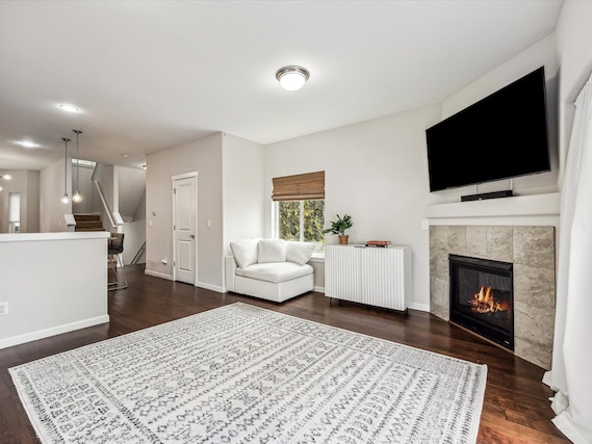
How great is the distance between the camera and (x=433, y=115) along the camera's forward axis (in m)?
3.70

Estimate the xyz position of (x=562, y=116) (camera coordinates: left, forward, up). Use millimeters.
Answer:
(-2027, 2248, 802)

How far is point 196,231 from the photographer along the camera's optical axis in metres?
5.09

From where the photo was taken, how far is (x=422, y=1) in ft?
6.43

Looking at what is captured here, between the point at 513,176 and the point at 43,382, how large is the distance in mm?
4094

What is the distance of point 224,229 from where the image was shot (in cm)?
464

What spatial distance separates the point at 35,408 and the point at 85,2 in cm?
267

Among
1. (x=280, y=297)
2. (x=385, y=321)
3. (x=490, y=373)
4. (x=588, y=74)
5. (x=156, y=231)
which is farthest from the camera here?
(x=156, y=231)

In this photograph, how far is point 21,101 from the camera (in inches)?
129

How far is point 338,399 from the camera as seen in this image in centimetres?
185

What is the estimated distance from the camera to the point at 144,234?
8121 millimetres

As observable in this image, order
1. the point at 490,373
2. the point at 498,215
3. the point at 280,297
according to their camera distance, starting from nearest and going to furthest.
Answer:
the point at 490,373 < the point at 498,215 < the point at 280,297

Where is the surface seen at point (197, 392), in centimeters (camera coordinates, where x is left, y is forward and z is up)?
(67, 188, -116)

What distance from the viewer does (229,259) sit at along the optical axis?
4.59 m

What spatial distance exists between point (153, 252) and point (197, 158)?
2.42 meters

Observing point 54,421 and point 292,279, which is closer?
point 54,421

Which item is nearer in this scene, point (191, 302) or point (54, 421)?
point (54, 421)

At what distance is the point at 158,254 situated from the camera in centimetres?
587

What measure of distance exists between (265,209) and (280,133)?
145cm

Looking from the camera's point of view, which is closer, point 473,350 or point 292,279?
point 473,350

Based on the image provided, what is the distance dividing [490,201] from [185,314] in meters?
3.63

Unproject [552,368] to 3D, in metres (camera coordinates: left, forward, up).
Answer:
(-1.78, 2.05, -1.02)

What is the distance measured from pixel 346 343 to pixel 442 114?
2971mm
